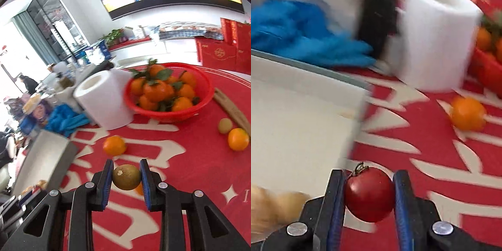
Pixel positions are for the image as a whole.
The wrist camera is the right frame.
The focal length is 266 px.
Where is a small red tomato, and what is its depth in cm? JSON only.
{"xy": [368, 199], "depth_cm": 10.6}
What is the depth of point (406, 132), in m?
0.25
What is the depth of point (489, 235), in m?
0.18
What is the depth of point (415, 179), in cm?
21.2
